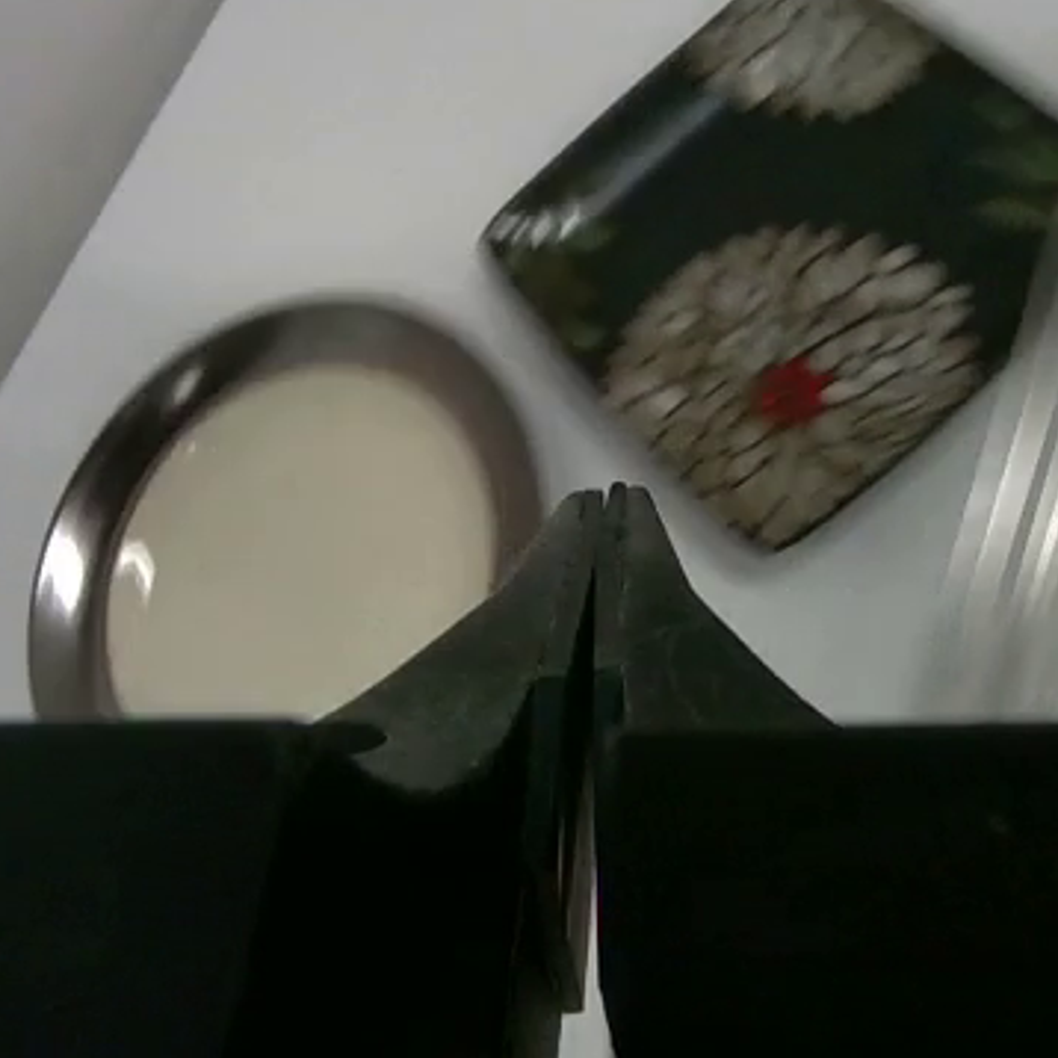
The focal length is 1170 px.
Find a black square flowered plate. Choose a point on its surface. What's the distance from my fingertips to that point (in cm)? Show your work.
Where the fingertips would meet: pixel (609, 517), depth ≈ 14.9 cm
Black square flowered plate: pixel (778, 252), depth ≈ 45.1 cm
Ahead = object depth - fingertip depth = 45.1 - 14.9 = 30.2 cm
Right of the fingertips ≈ 5.5 cm
Down from the fingertips ≈ -6.3 cm
Straight-line distance = √(ahead² + right² + down²) = √(30.2² + 5.5² + (-6.3)²) = 31.3 cm
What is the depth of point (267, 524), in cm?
46.6
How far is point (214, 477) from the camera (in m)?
0.480
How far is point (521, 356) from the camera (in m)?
0.476
